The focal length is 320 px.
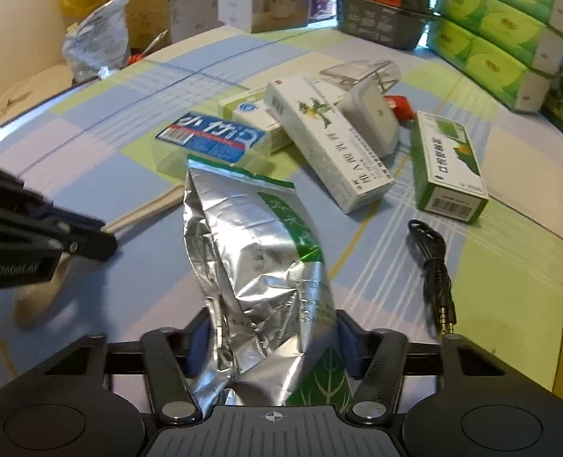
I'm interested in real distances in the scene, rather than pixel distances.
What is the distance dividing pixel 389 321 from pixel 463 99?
1.292 feet

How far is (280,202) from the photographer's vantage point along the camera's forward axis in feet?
0.51

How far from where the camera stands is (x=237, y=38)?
1.601 ft

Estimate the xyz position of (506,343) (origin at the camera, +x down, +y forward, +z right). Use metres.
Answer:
(0.073, 0.167, 0.148)

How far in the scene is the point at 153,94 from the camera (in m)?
0.35

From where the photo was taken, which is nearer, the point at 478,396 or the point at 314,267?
the point at 478,396

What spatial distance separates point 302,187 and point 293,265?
12.3cm

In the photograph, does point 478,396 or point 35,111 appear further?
point 35,111

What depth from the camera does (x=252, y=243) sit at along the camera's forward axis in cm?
13.6

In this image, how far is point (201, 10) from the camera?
1064 millimetres

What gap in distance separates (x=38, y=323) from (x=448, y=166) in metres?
0.31

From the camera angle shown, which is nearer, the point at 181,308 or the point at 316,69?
the point at 181,308

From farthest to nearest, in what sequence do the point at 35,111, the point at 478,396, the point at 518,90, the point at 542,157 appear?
the point at 35,111 → the point at 518,90 → the point at 542,157 → the point at 478,396

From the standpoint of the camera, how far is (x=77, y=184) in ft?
0.78

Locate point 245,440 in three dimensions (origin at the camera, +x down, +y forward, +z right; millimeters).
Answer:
(37, 48, -6)

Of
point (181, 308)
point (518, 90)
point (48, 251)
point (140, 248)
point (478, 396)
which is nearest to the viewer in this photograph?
point (478, 396)

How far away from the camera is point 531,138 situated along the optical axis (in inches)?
14.12

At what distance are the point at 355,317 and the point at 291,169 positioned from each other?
13.3cm

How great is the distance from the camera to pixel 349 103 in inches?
9.86

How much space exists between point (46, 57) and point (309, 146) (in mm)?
1669

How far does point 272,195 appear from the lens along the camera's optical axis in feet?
0.52

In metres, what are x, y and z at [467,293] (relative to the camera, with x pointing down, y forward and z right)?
(0.043, 0.192, 0.126)

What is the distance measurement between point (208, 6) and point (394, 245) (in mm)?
1331
